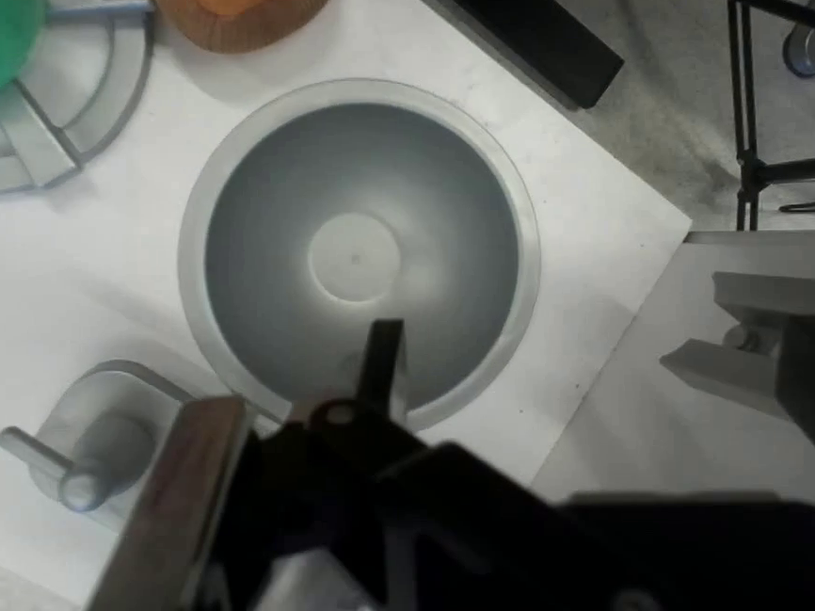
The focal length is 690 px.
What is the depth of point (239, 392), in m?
0.311
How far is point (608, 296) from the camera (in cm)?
35.4
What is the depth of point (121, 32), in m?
0.288
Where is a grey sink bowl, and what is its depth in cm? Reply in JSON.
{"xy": [361, 217], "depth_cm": 35.2}
